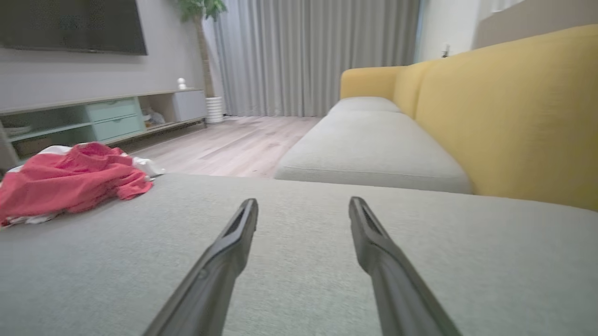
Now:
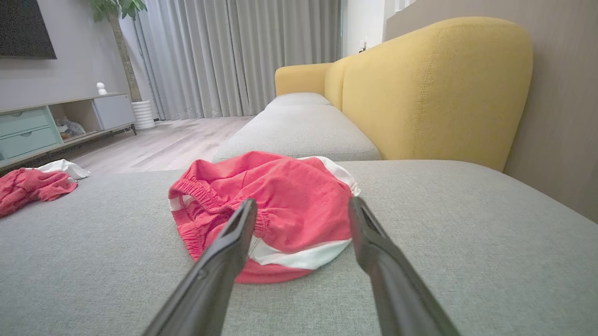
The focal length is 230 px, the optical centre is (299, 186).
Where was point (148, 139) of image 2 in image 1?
[216, 133]
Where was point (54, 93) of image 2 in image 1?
[143, 85]
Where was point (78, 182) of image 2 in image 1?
[153, 180]
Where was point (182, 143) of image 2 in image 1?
[245, 140]
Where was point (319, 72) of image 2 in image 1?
[389, 75]
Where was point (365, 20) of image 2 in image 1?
[451, 20]
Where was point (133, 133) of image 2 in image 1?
[204, 126]
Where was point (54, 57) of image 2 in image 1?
[146, 53]
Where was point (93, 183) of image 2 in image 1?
[166, 184]
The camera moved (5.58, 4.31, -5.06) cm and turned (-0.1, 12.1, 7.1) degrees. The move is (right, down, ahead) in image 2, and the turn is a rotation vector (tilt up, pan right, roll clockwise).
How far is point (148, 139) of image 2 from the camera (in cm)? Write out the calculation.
Same point in image 1: (216, 133)
Lens distortion: small
Corrected for the turn = (216, 133) rotated by (0.1, -12.1, -7.1) degrees = (149, 142)
Shift in y = 142 - 139 = 3 px, too small to triangulate
Estimated depth ≈ 256.0 cm
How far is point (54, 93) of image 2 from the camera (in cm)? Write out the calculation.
Same point in image 1: (143, 85)
Lens distortion: too large to triangulate
Estimated depth ≈ 212.5 cm
